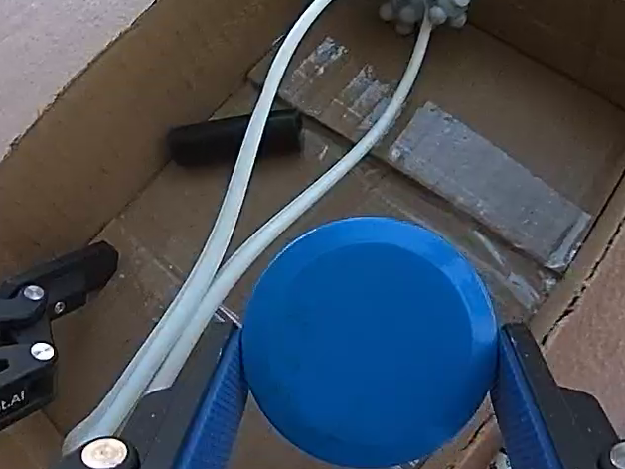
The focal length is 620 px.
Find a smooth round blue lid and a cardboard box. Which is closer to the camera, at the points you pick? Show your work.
Smooth round blue lid: at (372, 325), depth: about 11.0 cm
Cardboard box: at (538, 119), depth: about 23.7 cm
Depths: 11.0 < 23.7
Closer to the camera: smooth round blue lid
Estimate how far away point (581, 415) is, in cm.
8.6
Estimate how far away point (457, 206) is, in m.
0.223
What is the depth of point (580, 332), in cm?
20.5
